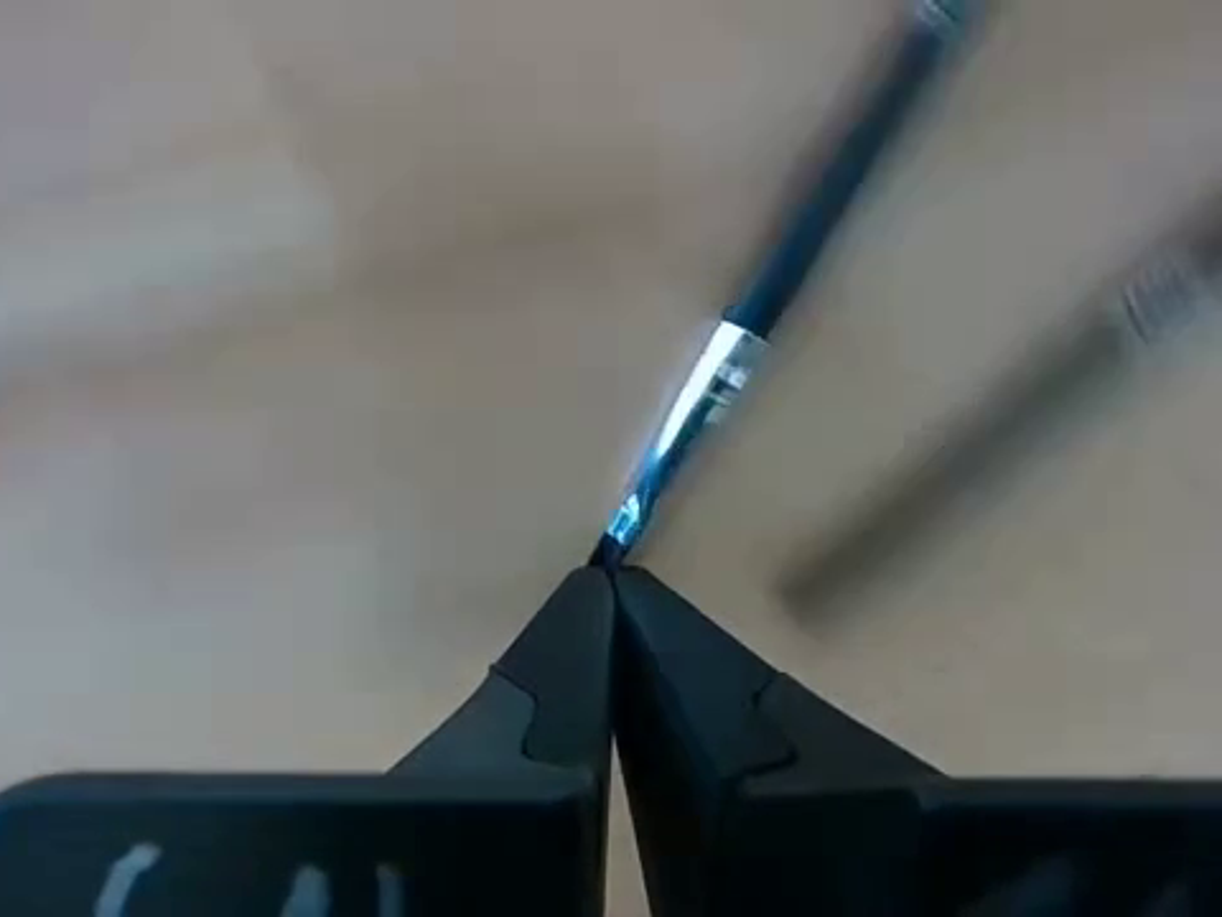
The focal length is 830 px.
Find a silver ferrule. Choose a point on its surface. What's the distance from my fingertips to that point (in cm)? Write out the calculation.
Where the fingertips would meet: at (620, 610), depth ~ 11.0 cm
Silver ferrule: at (731, 355), depth ~ 10.1 cm
Ahead = object depth - fingertip depth = 10.1 - 11.0 = -0.9 cm
Right of the fingertips ~ 1.3 cm
Down from the fingertips ~ -3.3 cm
Total distance = sqrt(ahead**2 + right**2 + down**2) = sqrt((-0.9)**2 + 1.3**2 + (-3.3)**2) = 3.7 cm
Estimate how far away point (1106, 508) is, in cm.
10.7
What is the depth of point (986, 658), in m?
0.11
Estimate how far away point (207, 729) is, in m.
0.11
